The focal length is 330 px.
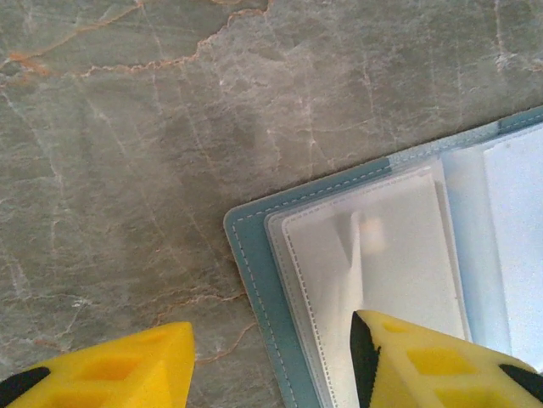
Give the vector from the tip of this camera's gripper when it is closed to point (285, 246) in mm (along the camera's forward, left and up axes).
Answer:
(20, -5, 21)

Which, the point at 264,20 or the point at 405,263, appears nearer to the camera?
the point at 264,20

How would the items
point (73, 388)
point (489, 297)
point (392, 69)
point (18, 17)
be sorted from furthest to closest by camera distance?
point (489, 297)
point (392, 69)
point (18, 17)
point (73, 388)

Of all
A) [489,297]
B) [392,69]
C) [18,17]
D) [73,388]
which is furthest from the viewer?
[489,297]

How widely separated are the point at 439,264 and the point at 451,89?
0.06 m

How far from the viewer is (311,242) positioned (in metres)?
0.12

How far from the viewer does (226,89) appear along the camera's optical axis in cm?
10.2

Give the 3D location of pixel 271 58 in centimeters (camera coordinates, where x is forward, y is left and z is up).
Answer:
(10.3, -0.1, 4.5)

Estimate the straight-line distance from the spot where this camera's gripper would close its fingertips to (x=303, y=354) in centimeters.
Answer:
3.8

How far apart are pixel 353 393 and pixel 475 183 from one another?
3.64 inches

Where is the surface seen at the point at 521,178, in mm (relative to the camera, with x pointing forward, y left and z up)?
(123, -95, 10)

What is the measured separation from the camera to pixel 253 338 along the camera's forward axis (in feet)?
0.39

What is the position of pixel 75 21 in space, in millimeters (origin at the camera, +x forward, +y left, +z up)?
(92, 53, 51)

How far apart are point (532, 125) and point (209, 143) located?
11.7cm

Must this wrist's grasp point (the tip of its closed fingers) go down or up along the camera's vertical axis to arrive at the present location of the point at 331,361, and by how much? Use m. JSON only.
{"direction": "down", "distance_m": 0.025}

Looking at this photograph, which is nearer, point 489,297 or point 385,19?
point 385,19

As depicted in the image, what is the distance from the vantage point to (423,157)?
11.6 centimetres

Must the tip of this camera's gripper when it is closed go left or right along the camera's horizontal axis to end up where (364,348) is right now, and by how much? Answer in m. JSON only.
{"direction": "right", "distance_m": 0.022}

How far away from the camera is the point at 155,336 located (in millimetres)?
80

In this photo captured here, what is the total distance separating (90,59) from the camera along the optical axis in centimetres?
9.4

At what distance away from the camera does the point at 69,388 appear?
0.196 feet

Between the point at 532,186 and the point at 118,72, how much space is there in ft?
0.49

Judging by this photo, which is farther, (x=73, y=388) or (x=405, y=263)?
(x=405, y=263)

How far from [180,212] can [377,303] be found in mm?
79

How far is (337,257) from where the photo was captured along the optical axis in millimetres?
118

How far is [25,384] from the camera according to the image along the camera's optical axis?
6.2 cm
